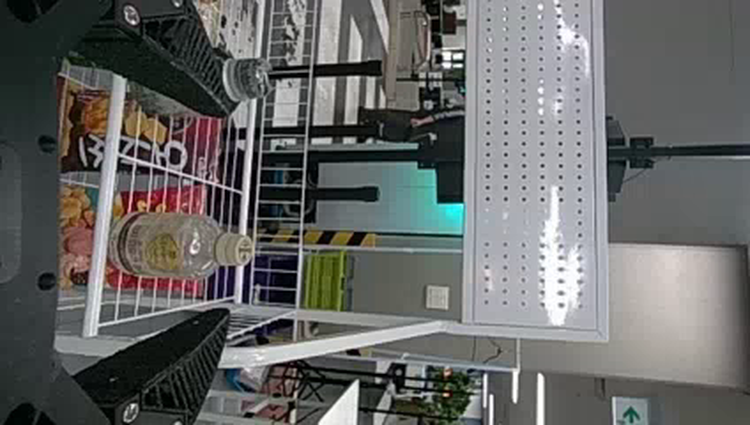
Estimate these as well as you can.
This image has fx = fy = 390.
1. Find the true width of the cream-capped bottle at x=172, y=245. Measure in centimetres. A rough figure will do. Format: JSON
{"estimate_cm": 6}
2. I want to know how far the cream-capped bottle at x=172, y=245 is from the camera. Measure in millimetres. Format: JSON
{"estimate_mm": 342}
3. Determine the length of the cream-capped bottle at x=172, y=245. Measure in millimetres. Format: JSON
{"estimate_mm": 130}
